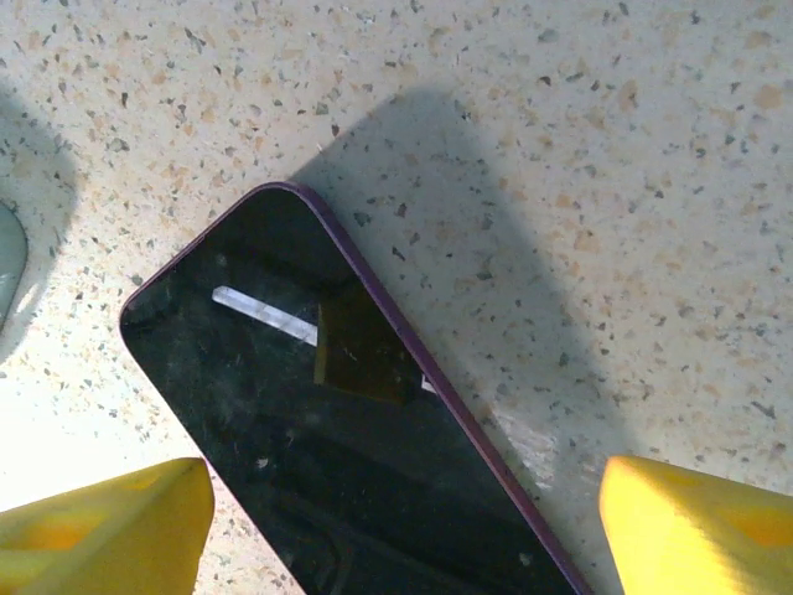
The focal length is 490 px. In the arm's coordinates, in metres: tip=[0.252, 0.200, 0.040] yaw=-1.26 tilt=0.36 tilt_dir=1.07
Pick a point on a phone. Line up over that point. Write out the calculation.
Phone: at (336, 423)
Where the gripper would land: (429, 429)
Gap right in the image ≈ -0.023 m
Gap up in the image ≈ -0.001 m
Image right, in the arm's axes = (cos(yaw), sin(yaw)) = (cos(-1.26), sin(-1.26)) = (0.306, -0.952)
Image up, in the arm's axes = (-sin(yaw), cos(yaw)) = (0.952, 0.306)
Move = gap right · image right + gap up · image up = -0.023 · (0.306, -0.952) + (-0.001) · (0.952, 0.306) = (-0.008, 0.022) m
Goal = tip + move = (0.252, 0.200) + (-0.008, 0.022) = (0.244, 0.222) m
Distance to move = √((-0.008)² + 0.022²) = 0.023 m
Lined up before moving (within 0.02 m)? 0.023 ≥ 0.02, so no
